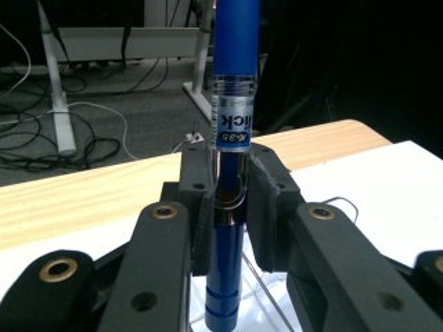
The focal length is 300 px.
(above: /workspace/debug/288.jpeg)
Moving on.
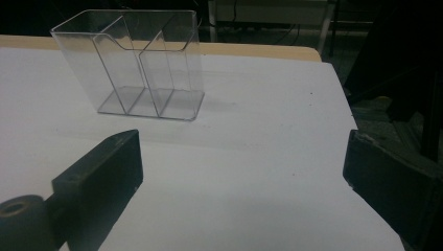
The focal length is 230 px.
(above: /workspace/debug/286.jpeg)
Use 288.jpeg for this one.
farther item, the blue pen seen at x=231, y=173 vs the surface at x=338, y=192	surface at x=338, y=192
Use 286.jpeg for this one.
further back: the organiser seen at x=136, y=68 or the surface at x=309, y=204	organiser seen at x=136, y=68
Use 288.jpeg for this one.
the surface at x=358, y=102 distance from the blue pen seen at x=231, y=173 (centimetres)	125.6
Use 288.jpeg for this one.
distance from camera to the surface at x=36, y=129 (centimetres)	134.2
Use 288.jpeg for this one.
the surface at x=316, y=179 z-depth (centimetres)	37.2
